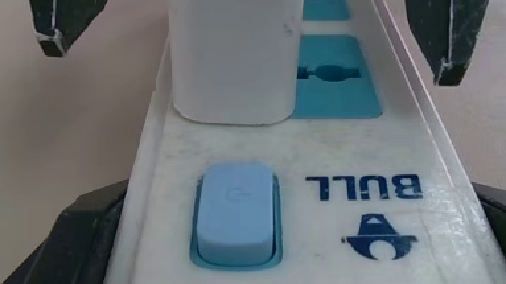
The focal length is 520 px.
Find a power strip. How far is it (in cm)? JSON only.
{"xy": [315, 246], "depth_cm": 7.5}
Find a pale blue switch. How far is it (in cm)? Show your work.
Position in the image: (237, 215)
Opposite edges: (196, 215), (275, 215)
Size in pixels = 275 − 196 = 79 px
Real size ≈ 1.1 cm
Depth = focal length × real size ÷ size in pixels = 520 × 1.1 ÷ 79 = 7.2 cm
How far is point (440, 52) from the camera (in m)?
0.092
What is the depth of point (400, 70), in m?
0.112
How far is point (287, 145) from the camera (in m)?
0.092
